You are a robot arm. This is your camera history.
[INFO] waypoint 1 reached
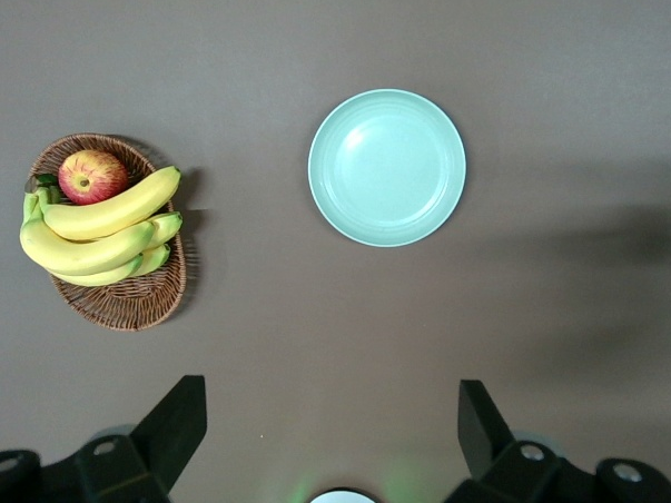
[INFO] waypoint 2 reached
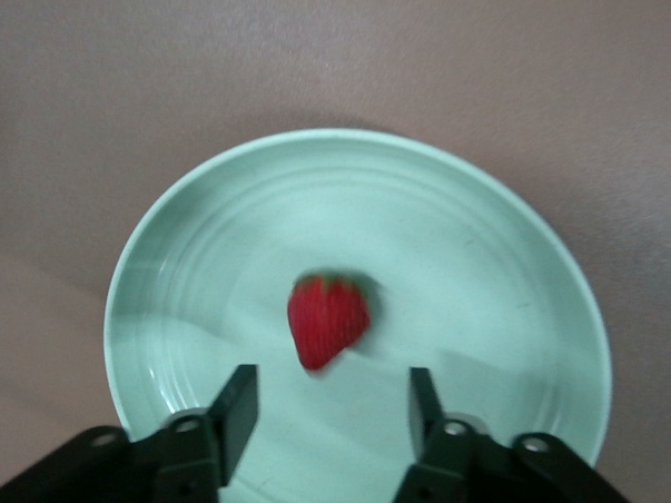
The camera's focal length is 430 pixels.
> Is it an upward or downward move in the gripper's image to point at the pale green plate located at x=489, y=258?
Should be up.
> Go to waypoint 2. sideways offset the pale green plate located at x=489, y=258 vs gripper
Should be 0.061 m right.
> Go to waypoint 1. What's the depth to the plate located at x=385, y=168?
0.566 m from the camera.
